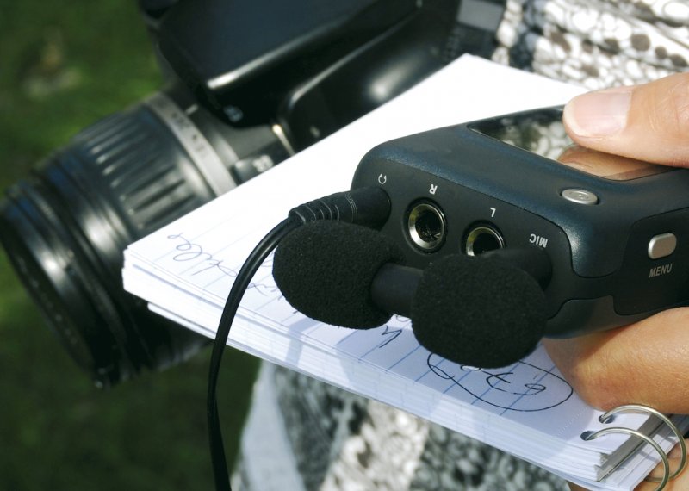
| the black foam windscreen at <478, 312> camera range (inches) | 13 |
